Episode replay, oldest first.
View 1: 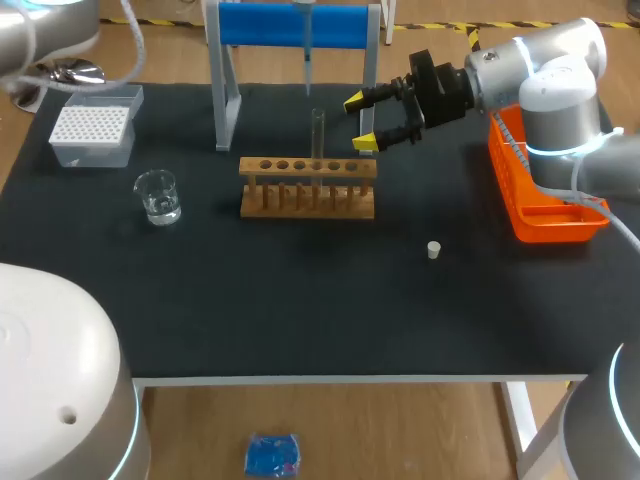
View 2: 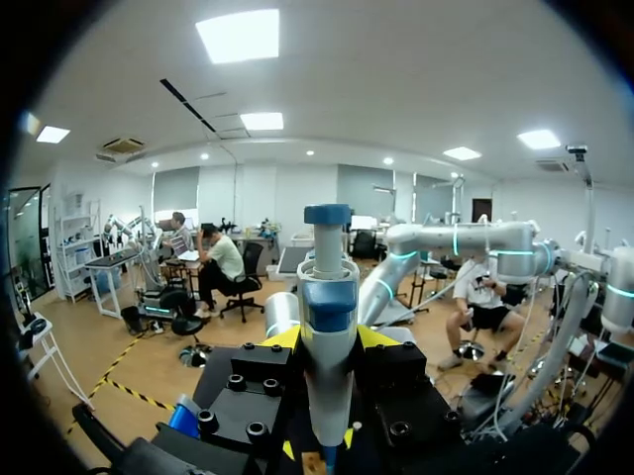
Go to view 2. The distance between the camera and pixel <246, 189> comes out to 4.86 m.
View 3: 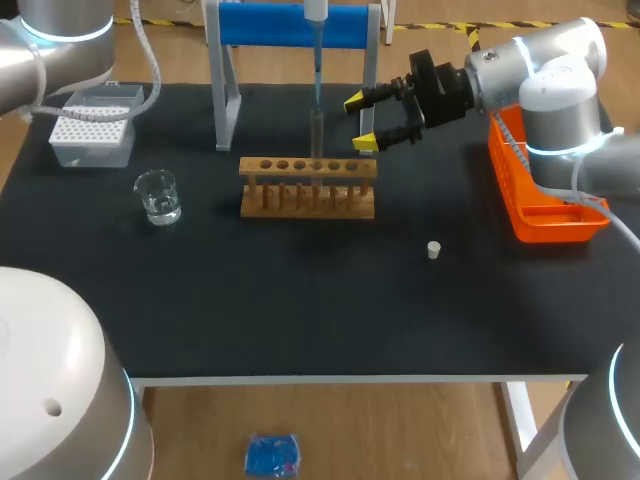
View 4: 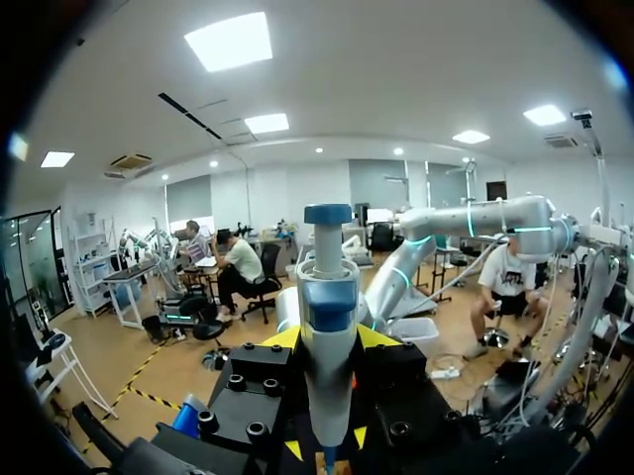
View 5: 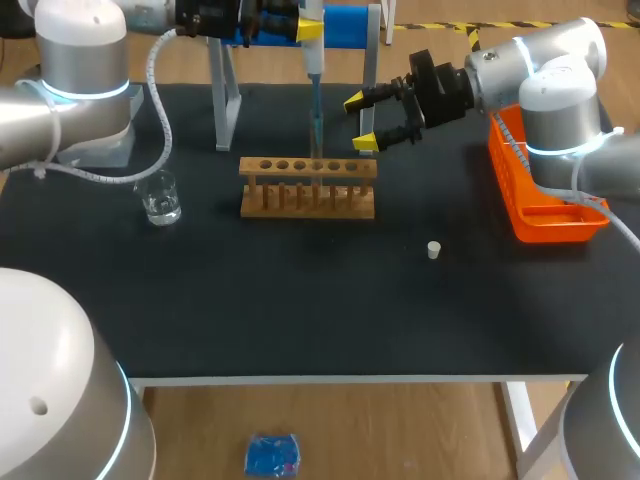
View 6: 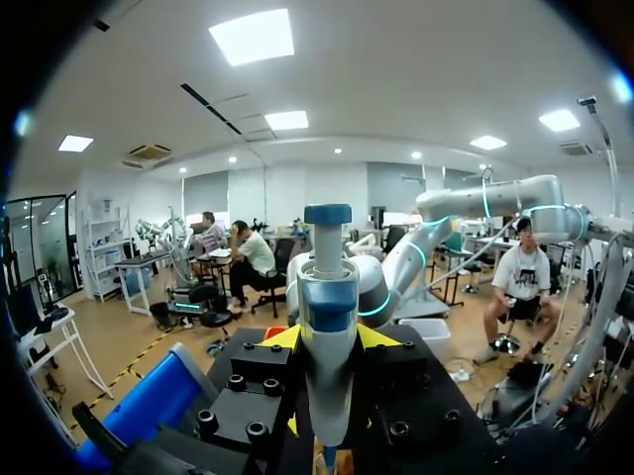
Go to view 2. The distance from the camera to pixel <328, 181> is 5.26 m.
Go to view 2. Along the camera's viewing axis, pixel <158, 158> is 3.10 m out.
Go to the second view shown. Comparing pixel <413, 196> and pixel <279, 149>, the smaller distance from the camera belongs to pixel <279, 149>.
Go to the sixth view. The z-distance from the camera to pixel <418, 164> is 5.19 m.
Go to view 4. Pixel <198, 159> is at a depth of 3.28 m.
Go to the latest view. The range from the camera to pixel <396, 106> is 2.25 m.
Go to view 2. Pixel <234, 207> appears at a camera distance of 4.94 m.
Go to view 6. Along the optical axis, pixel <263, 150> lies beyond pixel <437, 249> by 1.37 m.
